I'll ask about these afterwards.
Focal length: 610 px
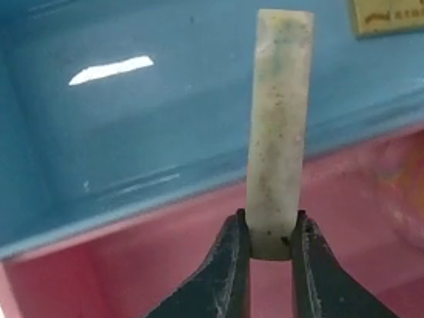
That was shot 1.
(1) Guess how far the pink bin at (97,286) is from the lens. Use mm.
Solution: 230mm
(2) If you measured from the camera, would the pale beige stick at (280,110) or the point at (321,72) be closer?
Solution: the pale beige stick at (280,110)
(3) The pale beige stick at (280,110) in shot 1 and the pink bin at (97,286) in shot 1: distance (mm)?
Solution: 129mm
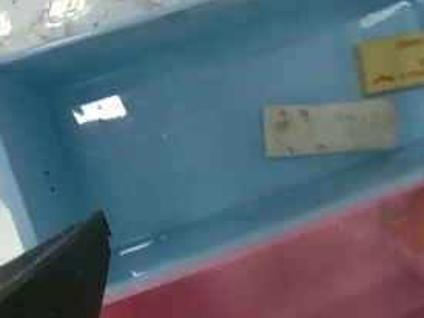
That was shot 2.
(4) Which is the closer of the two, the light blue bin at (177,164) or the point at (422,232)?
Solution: the point at (422,232)
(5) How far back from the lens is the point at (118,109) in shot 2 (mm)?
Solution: 247mm
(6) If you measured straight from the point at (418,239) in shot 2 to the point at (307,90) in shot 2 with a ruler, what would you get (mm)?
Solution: 77mm
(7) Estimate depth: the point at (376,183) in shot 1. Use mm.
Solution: 222mm
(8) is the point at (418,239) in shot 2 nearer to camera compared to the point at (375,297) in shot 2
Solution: yes
